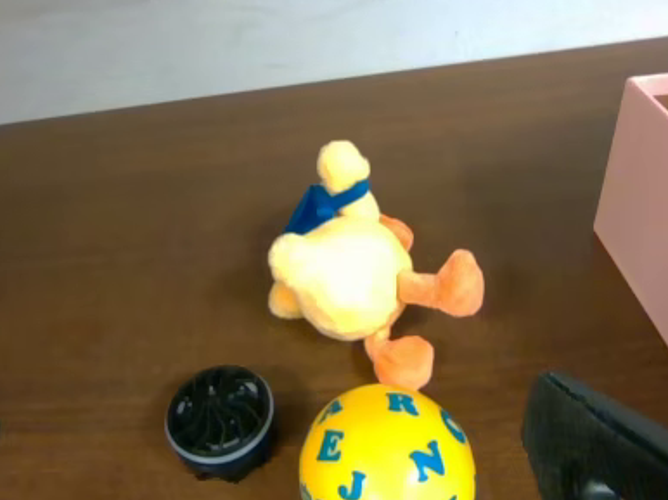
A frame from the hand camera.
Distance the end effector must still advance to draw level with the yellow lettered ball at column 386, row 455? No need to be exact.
7 centimeters
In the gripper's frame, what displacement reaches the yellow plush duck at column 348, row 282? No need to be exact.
4 centimeters to the right / 9 centimeters down / 17 centimeters forward
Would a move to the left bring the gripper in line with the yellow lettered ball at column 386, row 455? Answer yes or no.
No
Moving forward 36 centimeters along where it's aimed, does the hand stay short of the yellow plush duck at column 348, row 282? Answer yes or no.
No
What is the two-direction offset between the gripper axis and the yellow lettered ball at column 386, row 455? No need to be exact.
5 centimeters to the right / 10 centimeters down
